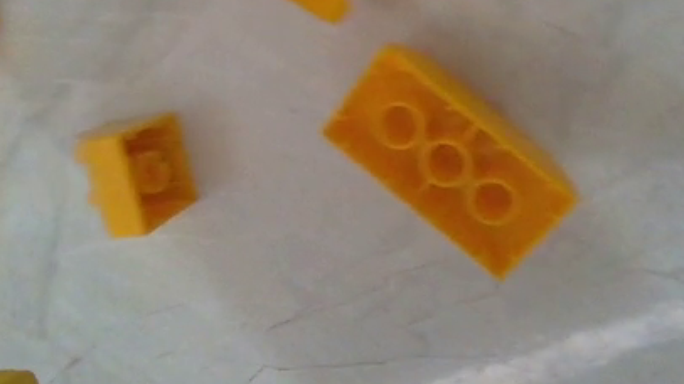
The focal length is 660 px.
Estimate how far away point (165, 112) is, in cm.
21.9
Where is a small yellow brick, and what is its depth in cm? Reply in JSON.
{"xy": [138, 176], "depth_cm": 20.2}
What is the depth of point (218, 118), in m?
0.215
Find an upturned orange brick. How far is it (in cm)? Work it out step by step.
Location: (450, 159)
Edge pixels: (357, 82), (545, 235)
Size in the image = √((545 - 357)² + (235 - 82)²) = 242 px
Physical size ≈ 6.3 cm
Distance = focal length · physical size / size in the image = 660 · 6.3 / 242 = 17.2 cm
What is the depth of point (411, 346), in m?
0.218
